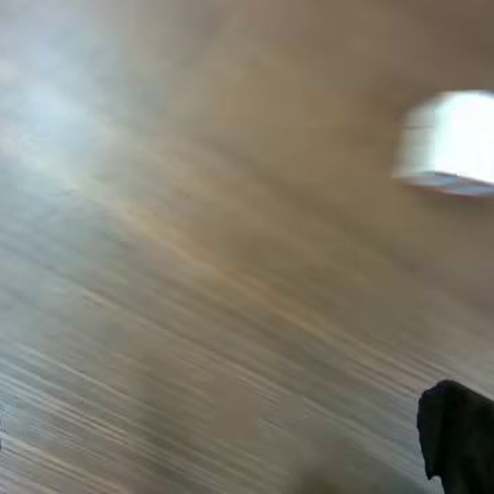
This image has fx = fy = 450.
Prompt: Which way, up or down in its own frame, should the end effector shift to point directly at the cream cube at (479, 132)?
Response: up

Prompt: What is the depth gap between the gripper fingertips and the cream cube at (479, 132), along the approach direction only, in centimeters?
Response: 8.5 cm

